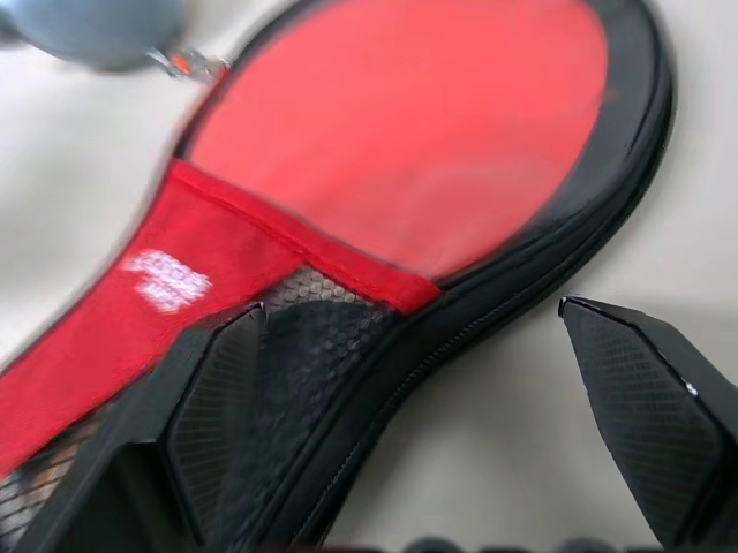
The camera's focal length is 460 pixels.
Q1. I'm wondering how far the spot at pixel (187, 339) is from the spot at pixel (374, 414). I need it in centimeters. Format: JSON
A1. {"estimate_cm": 5.6}

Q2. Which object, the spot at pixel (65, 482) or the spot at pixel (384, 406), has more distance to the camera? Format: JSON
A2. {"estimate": "spot at pixel (384, 406)"}

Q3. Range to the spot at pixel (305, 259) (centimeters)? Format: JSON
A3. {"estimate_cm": 13.5}

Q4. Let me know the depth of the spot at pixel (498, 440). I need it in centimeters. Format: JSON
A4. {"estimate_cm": 11.3}

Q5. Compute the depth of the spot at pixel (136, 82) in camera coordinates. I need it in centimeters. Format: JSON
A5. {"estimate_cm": 24.0}

